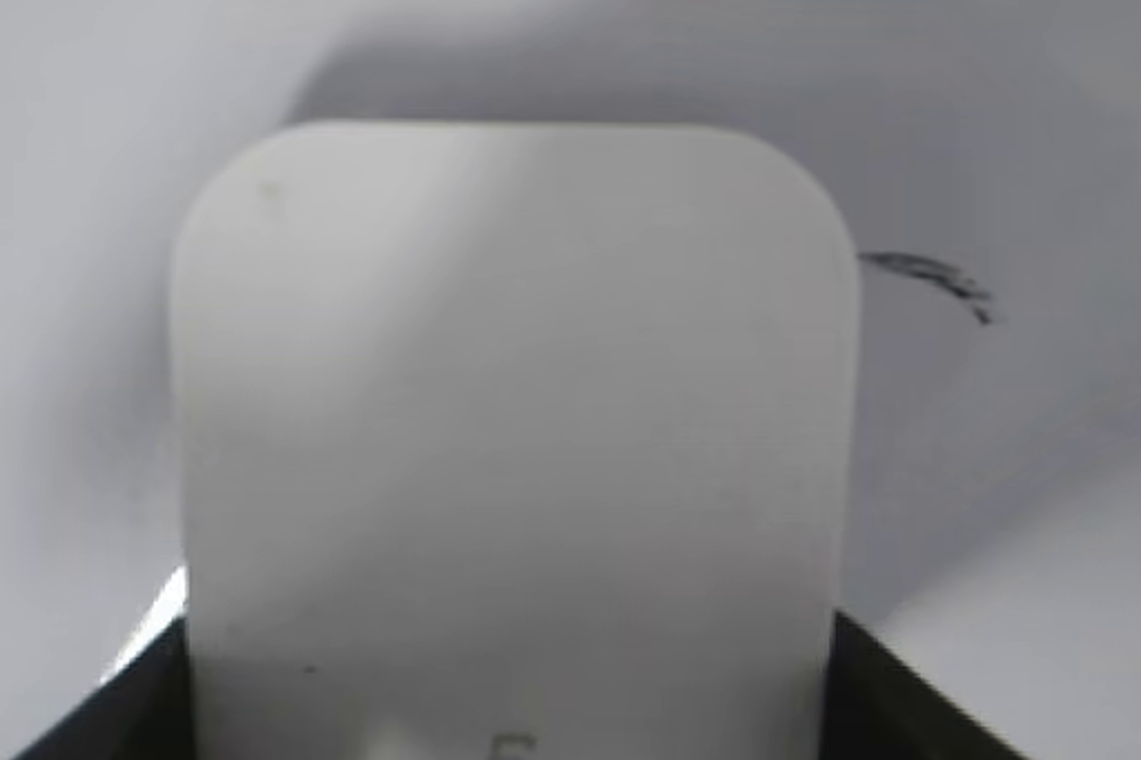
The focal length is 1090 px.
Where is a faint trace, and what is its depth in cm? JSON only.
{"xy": [943, 281], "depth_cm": 13.0}
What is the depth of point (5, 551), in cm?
14.2
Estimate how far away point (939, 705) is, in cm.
9.5
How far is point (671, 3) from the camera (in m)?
0.121
